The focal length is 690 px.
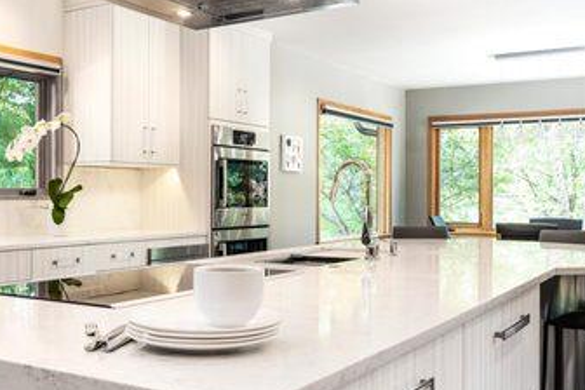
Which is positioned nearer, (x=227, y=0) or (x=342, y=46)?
(x=227, y=0)

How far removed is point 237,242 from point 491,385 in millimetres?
3375

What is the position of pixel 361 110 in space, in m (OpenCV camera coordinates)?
(0.74, -0.91, 7.49)

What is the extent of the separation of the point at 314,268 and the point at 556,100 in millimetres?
6332

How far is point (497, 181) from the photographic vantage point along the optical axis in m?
8.25

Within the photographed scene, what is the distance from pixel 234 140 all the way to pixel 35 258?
1.91 m

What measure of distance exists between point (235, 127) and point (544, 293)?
2.86m

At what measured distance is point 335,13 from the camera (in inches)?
195

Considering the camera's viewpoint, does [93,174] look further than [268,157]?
No

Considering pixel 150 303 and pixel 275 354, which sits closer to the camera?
pixel 275 354

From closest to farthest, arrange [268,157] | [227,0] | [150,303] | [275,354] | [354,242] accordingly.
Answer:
1. [275,354]
2. [150,303]
3. [227,0]
4. [354,242]
5. [268,157]

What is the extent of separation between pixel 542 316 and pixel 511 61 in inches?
179

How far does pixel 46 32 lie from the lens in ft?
14.3

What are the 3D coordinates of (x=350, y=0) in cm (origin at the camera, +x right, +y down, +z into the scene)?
(19, -65, 234)

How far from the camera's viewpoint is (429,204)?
8.55 m

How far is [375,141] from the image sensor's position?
8010 millimetres

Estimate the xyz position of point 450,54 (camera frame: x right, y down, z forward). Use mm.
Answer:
(1445, -1290, 6452)

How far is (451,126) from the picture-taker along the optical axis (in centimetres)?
844

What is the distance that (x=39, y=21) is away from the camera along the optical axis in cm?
431

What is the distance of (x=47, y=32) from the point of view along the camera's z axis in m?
4.37

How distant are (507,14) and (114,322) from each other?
14.4ft

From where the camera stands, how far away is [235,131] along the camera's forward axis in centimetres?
503

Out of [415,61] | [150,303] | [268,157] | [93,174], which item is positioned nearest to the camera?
[150,303]
